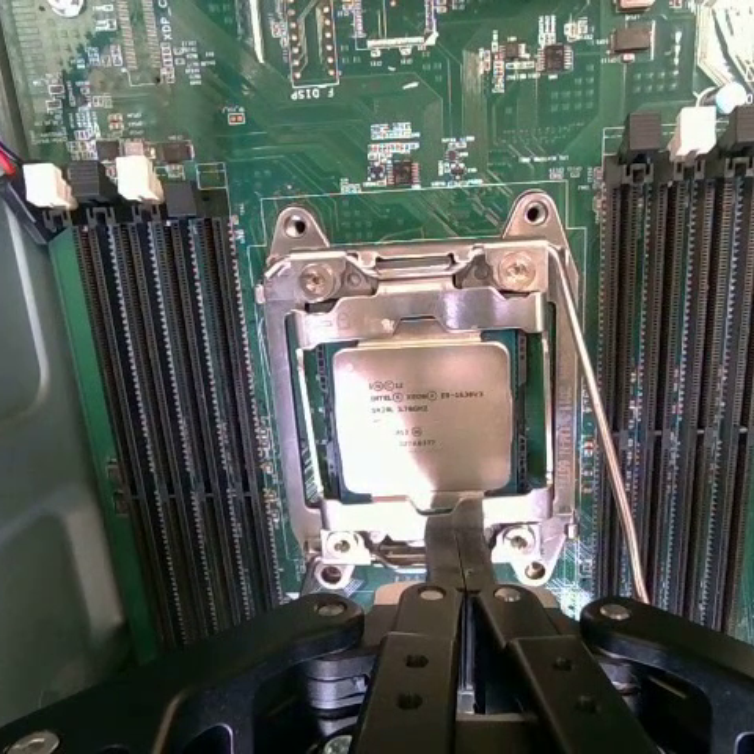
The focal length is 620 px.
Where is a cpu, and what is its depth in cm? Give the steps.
Pixel: (421, 410)
Opposite edges: (337, 428), (514, 417)
Size in the image = sqrt((514 - 337)**2 + (428 - 417)**2) = 177 px
Real size ~ 4.4 cm
Depth = focal length * real size / size in the image = 620 * 4.4 / 177 = 15.4 cm
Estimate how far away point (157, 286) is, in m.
0.150
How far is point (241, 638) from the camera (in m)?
0.094
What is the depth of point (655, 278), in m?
0.142
